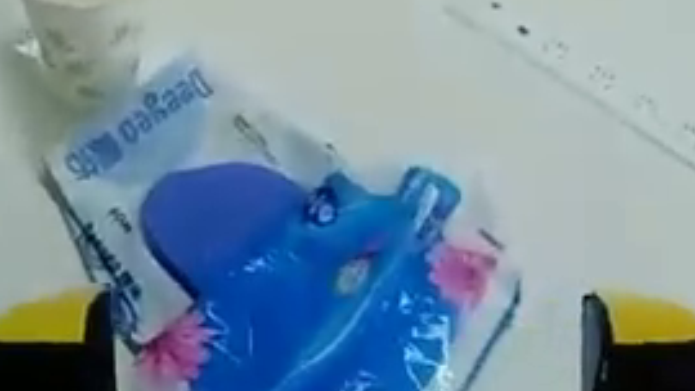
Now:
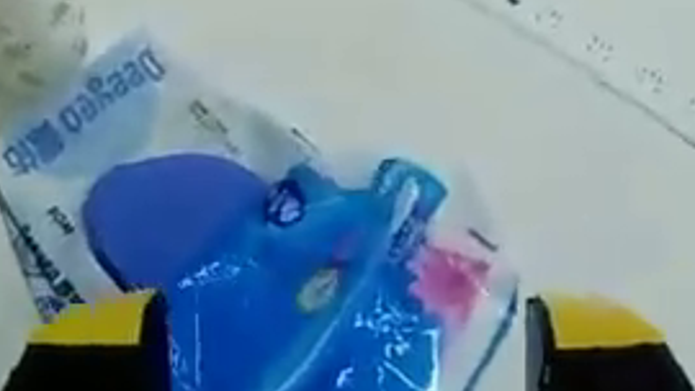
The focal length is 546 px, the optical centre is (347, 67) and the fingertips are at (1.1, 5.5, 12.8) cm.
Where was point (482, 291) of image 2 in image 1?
[490, 282]
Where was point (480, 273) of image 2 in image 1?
[488, 267]
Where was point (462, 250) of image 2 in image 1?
[473, 248]
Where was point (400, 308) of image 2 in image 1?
[420, 293]
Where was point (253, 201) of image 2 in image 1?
[293, 205]
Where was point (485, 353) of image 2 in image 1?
[492, 335]
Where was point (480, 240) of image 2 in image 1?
[488, 239]
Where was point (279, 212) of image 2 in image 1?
[317, 213]
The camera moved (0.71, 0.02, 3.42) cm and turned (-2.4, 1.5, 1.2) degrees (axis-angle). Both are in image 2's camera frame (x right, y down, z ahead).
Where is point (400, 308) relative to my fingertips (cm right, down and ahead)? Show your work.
In image 1: (420, 293)
Lens distortion: large, but it has little effect on this depth
Corrected for the turn = (420, 293) rotated by (2.4, -1.5, -1.2) degrees = (409, 265)
Parallax in y = 265 - 308 = -43 px
Pixels from centre = 265 - 67 = 198 px
Depth = (focal length * move down - pixels from centre * move ahead) / parallax = (546 * 0.02 - 198 * 3.42) / (-43) = (10.92 - 677.16) / (-43) = -666.24 / (-43) = 15.5 cm
Right of the camera: about 1.6 cm
Down from the camera: about 7.4 cm
Offset = (right, down, depth) - fingertips = (1.6, 7.4, 15.5) - (1.1, 5.5, 12.8) = (0.5, 1.9, 2.7) cm
Between the fingers? no
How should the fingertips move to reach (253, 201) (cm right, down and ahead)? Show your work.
In image 1: (293, 205)
Lens distortion: small
Corrected for the turn = (293, 205) rotated by (2.4, -1.5, -1.2) degrees = (282, 183)
Parallax in x = 282 - 253 = 29 px
Pixels from centre = 282 - 347 = -65 px
Depth = (focal length * move right - pixels from centre * move ahead) / parallax = (546 * 0.71 - (-65) * 3.42) / 29 = (387.66 - (-222.3)) / 29 = 609.96 / 29 = 21.0 cm
Right of the camera: about -3.7 cm
Down from the camera: about 5.4 cm
Offset = (right, down, depth) - fingertips = (-3.7, 5.4, 21.0) - (1.1, 5.5, 12.8) = (-4.8, -0.1, 8.2) cm
Between the fingers? no
